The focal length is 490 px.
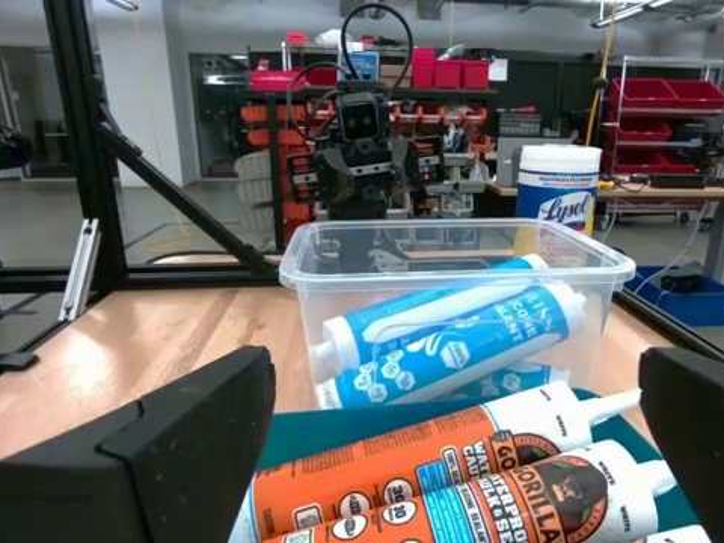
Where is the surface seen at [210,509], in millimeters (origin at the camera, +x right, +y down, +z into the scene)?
(-24, 38, 80)

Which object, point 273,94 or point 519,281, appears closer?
point 519,281

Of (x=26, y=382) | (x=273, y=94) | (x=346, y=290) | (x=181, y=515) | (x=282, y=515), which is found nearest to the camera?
(x=181, y=515)

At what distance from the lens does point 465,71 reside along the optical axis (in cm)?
209.2

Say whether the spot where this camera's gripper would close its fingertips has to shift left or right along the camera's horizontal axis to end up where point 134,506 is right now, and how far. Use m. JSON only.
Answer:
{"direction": "left", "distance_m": 0.049}

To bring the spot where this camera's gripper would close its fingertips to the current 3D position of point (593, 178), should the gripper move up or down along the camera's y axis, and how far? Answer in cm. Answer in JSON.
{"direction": "up", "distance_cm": 14.0}

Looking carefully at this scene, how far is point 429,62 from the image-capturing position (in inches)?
82.22

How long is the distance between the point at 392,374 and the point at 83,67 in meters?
0.597

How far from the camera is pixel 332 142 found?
58.2cm

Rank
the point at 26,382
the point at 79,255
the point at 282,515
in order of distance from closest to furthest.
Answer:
1. the point at 282,515
2. the point at 26,382
3. the point at 79,255

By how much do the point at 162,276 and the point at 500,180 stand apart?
187.5 centimetres

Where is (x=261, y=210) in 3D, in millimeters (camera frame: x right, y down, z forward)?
(-550, -339, 2799)

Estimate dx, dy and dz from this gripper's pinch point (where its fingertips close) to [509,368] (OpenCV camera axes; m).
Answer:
(0.093, 0.057, 0.264)

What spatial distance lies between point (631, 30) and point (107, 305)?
5.201 m

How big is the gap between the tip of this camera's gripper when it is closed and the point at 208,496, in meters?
0.056

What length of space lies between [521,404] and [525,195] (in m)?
0.432

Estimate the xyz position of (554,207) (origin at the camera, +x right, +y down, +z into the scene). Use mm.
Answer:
(249, -83, 611)

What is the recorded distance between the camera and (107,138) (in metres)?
0.687

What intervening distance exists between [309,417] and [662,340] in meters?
0.443

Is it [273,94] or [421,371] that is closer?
[421,371]

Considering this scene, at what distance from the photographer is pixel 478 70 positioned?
6.852 feet

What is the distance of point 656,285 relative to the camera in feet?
8.339

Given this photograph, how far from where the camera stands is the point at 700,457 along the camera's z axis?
7.9 cm

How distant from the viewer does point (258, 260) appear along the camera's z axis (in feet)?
2.437

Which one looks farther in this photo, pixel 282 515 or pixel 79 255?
pixel 79 255

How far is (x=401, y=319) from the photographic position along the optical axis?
354 millimetres

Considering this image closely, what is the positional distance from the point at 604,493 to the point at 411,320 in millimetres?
176
